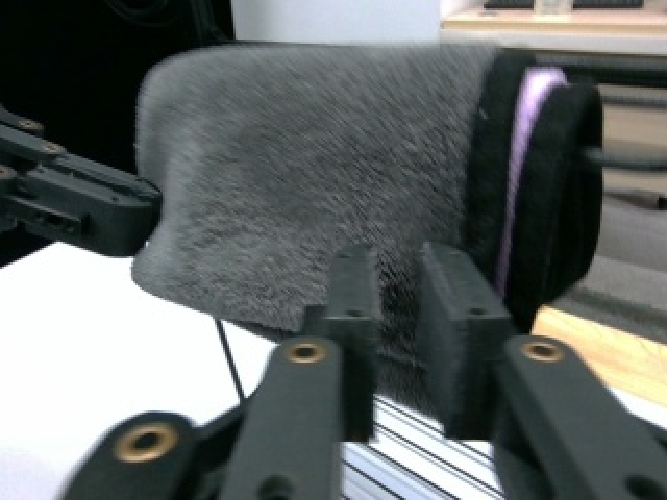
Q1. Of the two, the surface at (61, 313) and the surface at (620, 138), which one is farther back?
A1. The surface at (620, 138), by depth.

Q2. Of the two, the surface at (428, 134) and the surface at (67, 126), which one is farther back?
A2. The surface at (67, 126), by depth.

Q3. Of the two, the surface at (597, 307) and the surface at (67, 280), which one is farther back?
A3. The surface at (597, 307), by depth.

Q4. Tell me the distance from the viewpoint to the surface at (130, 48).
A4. Close to 145 centimeters.

